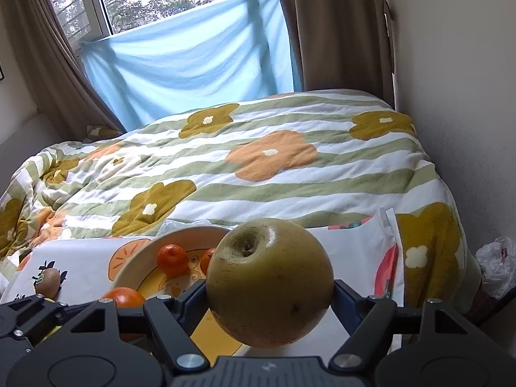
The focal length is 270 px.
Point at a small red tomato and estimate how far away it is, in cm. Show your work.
Pixel: (171, 257)
Edges: (160, 248), (185, 271)
Size in the image = √((185 − 160)² + (271 − 248)²) = 34 px
Physical size ≈ 4.0 cm
Distance = focal length × physical size / size in the image = 270 × 4.0 / 34 = 31.8 cm
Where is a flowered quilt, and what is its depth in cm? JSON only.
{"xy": [319, 157], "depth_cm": 75.9}
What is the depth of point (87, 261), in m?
0.373
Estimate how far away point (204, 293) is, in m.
0.120
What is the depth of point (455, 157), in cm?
72.1
